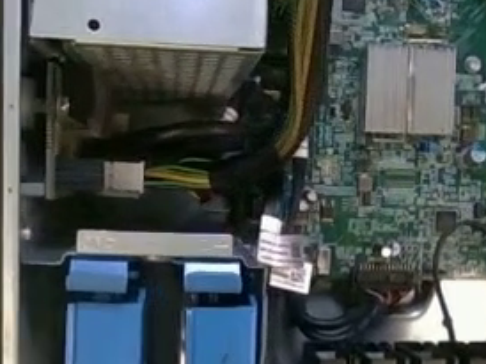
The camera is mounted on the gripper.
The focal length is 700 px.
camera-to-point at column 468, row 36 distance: 34 centimeters.
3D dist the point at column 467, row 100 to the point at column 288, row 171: 11 centimeters.
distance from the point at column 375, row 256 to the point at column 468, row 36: 12 centimeters.
